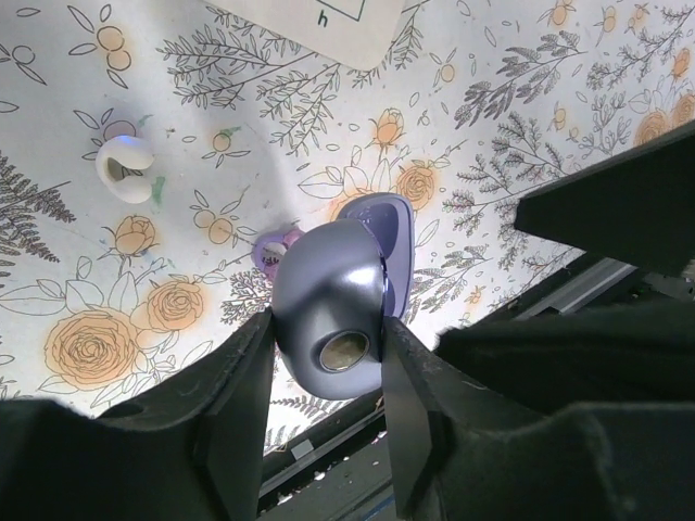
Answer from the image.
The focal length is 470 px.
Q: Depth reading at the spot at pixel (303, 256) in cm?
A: Around 12.7 cm
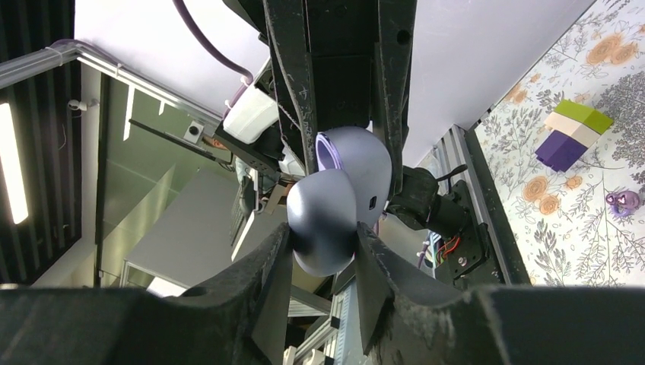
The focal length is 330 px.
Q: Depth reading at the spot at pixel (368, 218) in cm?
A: Around 14.9 cm
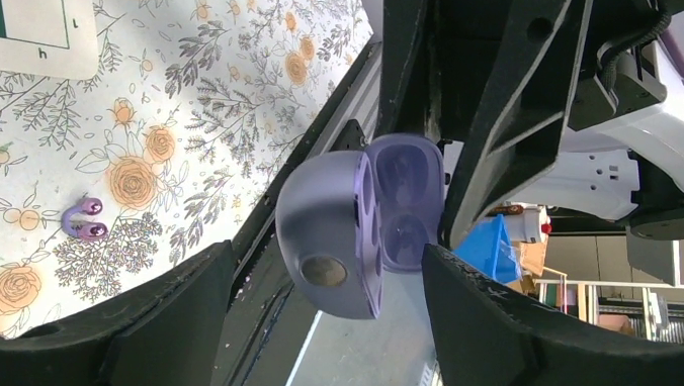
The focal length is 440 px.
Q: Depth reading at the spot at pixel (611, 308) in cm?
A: Around 400.7 cm
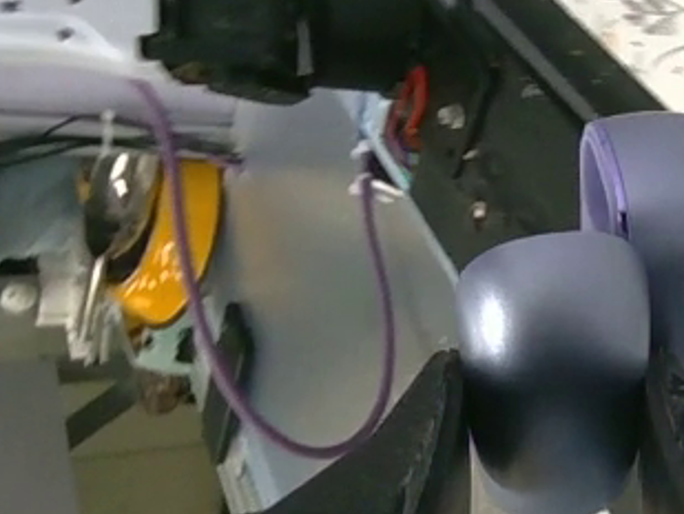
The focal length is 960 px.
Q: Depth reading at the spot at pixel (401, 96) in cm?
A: Around 57.3 cm
